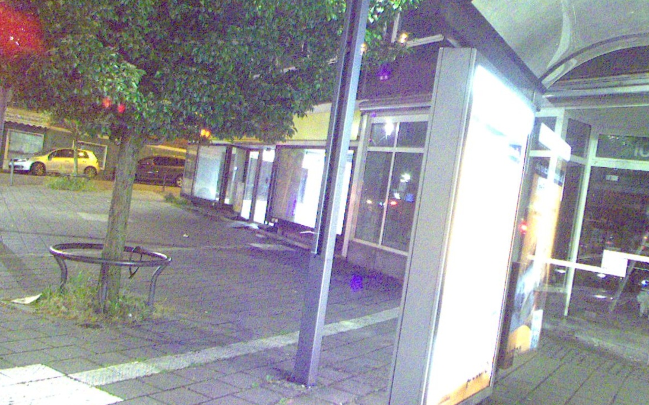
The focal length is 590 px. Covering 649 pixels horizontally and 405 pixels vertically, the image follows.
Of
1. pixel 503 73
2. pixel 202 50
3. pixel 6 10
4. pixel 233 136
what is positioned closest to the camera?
pixel 503 73

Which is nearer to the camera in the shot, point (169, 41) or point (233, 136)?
point (169, 41)

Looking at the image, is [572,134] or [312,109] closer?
[312,109]

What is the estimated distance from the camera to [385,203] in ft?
42.5

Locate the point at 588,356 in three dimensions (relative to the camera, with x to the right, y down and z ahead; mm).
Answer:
(3051, 1717, 6609)

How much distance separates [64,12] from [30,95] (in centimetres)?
115

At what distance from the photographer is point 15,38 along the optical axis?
500 cm

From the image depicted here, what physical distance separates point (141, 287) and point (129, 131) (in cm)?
220

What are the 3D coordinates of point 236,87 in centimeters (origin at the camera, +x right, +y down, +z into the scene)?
(-93, -117, 628)

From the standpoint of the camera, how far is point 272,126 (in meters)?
7.29

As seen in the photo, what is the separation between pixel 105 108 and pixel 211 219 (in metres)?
13.4

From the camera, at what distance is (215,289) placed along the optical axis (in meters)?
8.06

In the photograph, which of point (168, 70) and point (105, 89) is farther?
point (168, 70)

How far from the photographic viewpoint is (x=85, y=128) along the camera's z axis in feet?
20.3

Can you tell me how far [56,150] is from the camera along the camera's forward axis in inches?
1160

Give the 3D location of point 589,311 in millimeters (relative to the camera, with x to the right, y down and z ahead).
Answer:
(4430, 1758, 9543)

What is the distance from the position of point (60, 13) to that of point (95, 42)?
328 millimetres

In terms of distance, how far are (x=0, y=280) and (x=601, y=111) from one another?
795 cm

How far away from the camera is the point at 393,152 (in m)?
11.6

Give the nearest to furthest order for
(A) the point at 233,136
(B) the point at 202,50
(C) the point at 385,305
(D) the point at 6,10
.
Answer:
1. (D) the point at 6,10
2. (B) the point at 202,50
3. (A) the point at 233,136
4. (C) the point at 385,305

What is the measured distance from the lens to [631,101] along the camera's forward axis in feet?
24.1

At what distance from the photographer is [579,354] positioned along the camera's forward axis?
6.61 m

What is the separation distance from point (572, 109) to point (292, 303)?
465 centimetres
